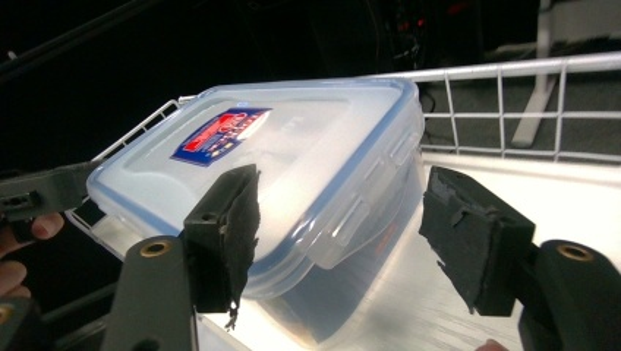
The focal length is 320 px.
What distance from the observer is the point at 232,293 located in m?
0.077

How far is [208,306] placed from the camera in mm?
77

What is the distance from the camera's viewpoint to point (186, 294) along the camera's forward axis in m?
0.055

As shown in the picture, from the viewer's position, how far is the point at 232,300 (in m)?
0.078

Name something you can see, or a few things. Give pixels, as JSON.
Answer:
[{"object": "box", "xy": [293, 160]}]

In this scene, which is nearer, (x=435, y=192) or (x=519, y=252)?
(x=519, y=252)

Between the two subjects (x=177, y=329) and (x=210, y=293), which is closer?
(x=177, y=329)

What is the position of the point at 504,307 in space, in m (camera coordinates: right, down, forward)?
(0.046, 0.032, 0.075)

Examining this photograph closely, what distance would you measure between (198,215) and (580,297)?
7.5cm

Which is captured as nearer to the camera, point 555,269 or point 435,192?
point 555,269

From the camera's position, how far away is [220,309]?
7.7 cm

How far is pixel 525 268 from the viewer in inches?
2.66

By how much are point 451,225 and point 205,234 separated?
64 mm

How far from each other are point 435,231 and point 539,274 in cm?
3.3

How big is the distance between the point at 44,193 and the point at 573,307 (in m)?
0.242

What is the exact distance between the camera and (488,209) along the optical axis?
0.074 meters

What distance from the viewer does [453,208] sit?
86mm

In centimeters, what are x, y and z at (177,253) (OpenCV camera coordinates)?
(-2.7, 1.6, 6.6)
